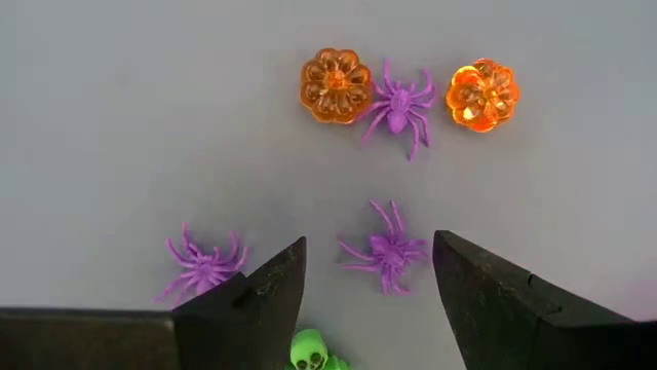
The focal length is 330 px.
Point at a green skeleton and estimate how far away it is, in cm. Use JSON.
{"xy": [309, 353], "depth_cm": 10.3}
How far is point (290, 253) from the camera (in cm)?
8.4
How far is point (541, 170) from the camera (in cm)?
12.1
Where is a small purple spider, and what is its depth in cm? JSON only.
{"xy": [397, 251], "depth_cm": 11.5}
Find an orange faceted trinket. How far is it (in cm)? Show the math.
Location: (482, 98)
Edges: (468, 128), (496, 64)
Size in pixels = sqrt((496 - 468)**2 + (128 - 64)**2) = 70 px
True size ~ 2.3 cm
Depth = focal length * true size / size in pixels = 330 * 2.3 / 70 = 10.8 cm
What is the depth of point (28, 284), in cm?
10.1
